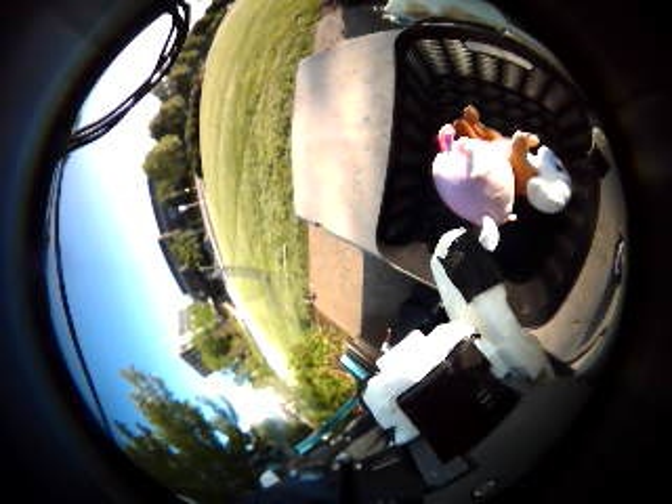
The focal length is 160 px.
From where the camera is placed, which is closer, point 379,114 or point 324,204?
point 379,114

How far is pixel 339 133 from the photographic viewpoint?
35.4cm

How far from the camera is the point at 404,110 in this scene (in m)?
0.153

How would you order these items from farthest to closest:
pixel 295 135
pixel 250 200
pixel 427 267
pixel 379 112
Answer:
1. pixel 250 200
2. pixel 295 135
3. pixel 379 112
4. pixel 427 267

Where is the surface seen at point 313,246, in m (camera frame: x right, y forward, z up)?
(-0.211, 1.597, 0.018)

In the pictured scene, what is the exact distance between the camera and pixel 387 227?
25.0 centimetres

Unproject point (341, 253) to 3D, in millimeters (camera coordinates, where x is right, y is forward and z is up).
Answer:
(54, 1345, -38)

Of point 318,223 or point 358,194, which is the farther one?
point 318,223

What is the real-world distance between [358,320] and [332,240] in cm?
86.2

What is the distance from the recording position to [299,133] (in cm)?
44.3

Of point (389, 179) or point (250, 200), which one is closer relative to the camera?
point (389, 179)

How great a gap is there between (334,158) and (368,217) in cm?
18.5

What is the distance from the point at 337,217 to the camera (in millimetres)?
483

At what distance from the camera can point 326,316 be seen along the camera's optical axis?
1981 millimetres

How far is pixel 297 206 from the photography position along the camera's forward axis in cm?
60.5

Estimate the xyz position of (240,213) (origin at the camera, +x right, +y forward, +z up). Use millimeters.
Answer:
(-1999, 3028, 751)

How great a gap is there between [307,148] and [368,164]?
0.761ft

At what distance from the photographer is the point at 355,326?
160.8cm

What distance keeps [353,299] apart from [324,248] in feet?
1.813

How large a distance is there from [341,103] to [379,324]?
152.4 centimetres

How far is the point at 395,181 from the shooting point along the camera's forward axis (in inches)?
8.12

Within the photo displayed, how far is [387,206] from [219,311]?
19.537ft

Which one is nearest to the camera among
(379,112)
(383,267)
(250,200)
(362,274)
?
(379,112)
